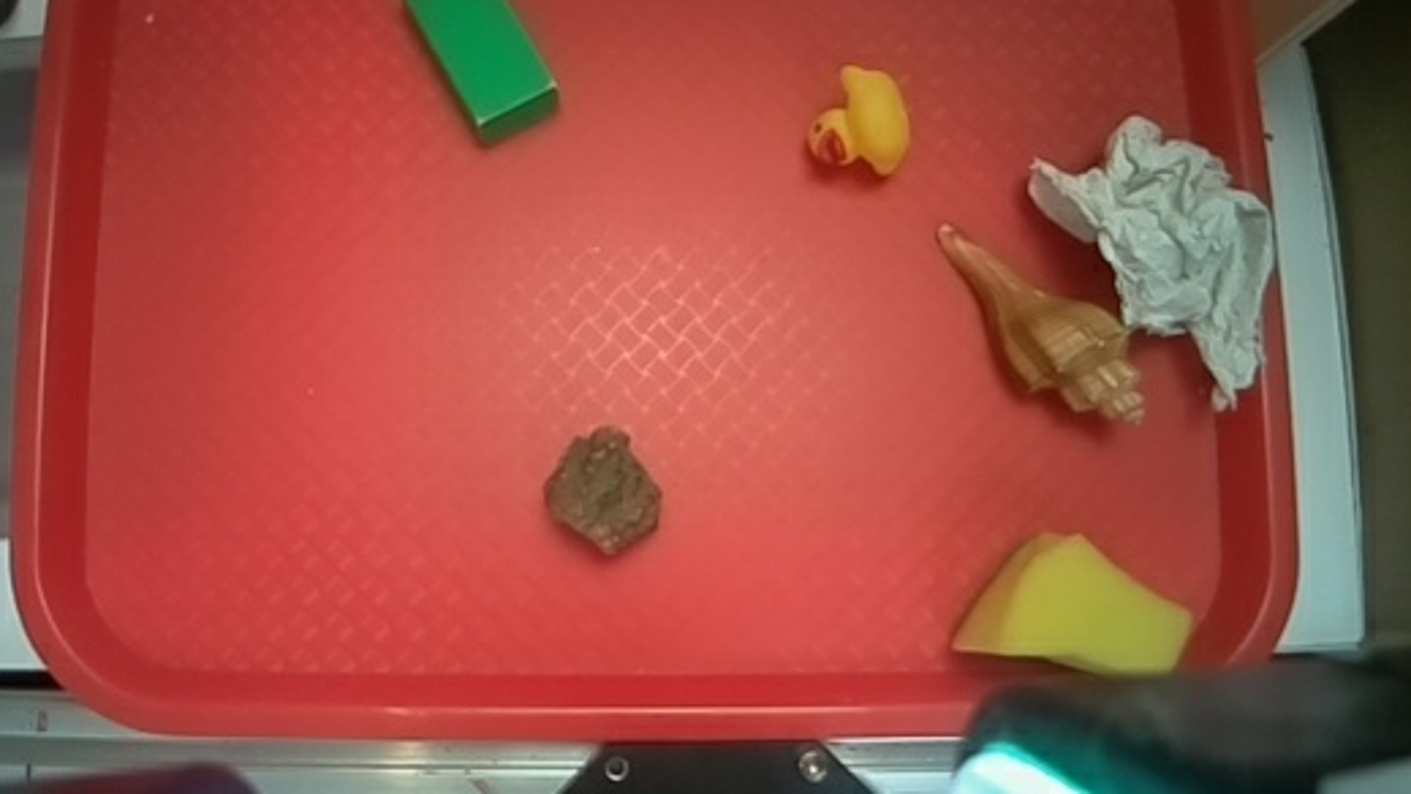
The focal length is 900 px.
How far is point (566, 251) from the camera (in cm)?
30.0
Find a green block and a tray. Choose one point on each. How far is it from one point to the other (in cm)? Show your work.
Green block: at (477, 42), depth: about 29.4 cm
Tray: at (297, 626), depth: about 28.9 cm
Offset in the image plane: about 20.2 cm
Depth offset = 29.4 - 28.9 = 0.5 cm
Straight-line distance = sqrt(offset in the image plane^2 + depth offset^2) = sqrt(20.2^2 + 0.5^2) = 20.2 cm
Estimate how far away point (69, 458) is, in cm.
28.5
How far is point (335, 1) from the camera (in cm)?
30.3
